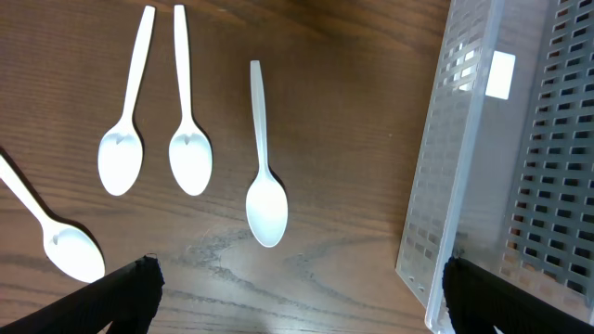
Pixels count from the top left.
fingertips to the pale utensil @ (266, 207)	18.8 centimetres
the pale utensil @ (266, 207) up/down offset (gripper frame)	down: 8.5 centimetres
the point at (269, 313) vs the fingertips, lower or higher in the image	lower
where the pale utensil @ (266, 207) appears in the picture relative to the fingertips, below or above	above
